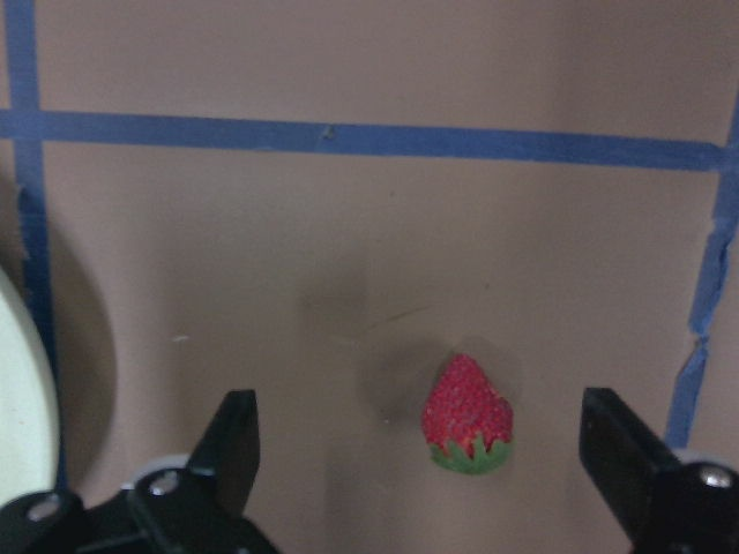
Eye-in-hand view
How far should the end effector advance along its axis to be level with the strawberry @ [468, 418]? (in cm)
2.2
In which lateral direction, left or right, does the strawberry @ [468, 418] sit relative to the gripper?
right
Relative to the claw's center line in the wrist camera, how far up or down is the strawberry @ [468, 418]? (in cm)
1.5 down
